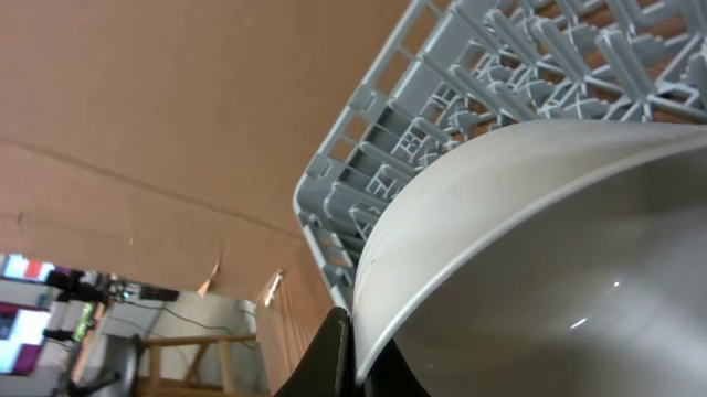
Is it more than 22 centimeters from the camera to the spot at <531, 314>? No.
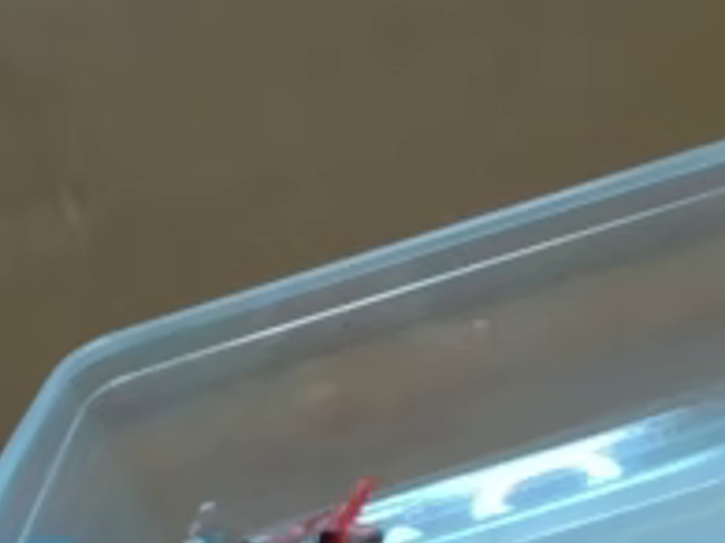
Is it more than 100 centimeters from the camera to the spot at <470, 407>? No.
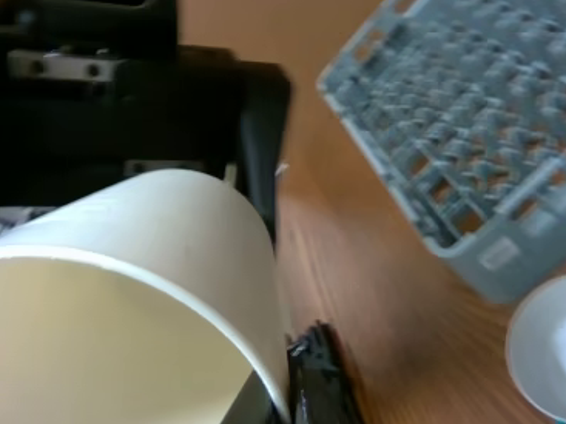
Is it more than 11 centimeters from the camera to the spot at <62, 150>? Yes.
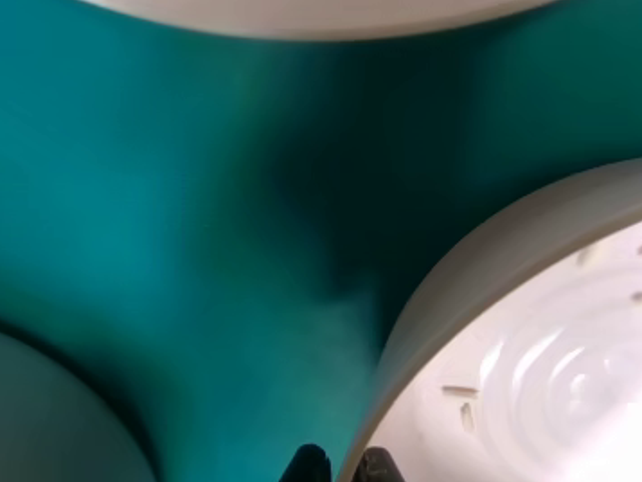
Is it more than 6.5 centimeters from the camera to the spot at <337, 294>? Yes.
